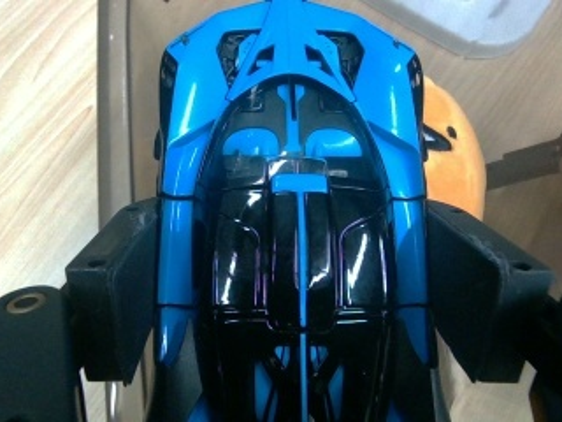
Is the distance from the camera to the surface at (176,130) greater than the distance to the round orange plush toy at pixel (450,148)? Return a boolean.
false
What's the depth to the surface at (83,331)?
Somewhere near 6.5 centimeters.
Looking at this photo, what's the depth of the surface at (111,236)?
Roughly 7.4 centimeters.
Give me the direct distance from the round orange plush toy at pixel (450,148) to the surface at (360,80).
Roughly 7.8 centimeters.
The surface at (195,189): more than 5 centimeters from the lens or not? Return a boolean.
true
Looking at this photo, is the surface at (557,113) or the surface at (325,289) farther from where the picture was taken?
The surface at (557,113), I'd say.
What's the distance to the surface at (360,80) from the camera position?
Approximately 8.7 centimeters.
